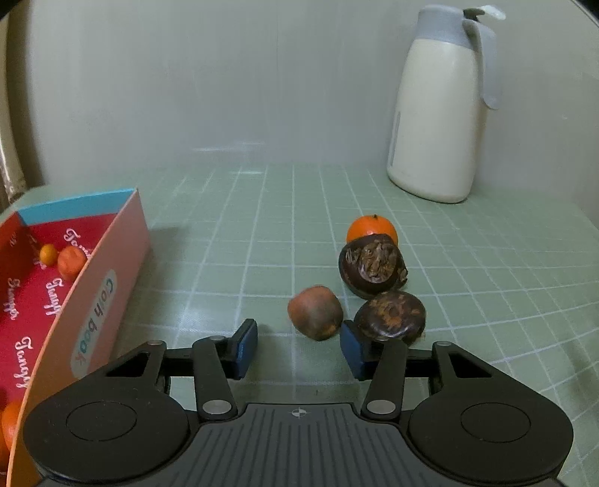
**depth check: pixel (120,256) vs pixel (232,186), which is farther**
pixel (232,186)

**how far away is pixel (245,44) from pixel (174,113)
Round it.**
16 centimeters

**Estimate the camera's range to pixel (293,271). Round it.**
21 centimeters

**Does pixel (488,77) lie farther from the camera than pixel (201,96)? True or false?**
false

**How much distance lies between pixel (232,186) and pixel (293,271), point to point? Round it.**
18 centimeters

